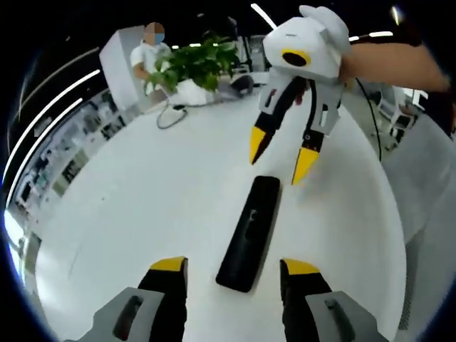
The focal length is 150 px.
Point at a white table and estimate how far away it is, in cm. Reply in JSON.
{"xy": [142, 199], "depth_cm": 25.9}
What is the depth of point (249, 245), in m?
0.16
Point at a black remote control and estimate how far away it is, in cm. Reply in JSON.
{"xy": [249, 231], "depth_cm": 17.4}
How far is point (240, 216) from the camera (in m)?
0.20
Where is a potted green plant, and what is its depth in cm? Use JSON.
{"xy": [199, 60], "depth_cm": 36.7}
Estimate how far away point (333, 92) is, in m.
0.12
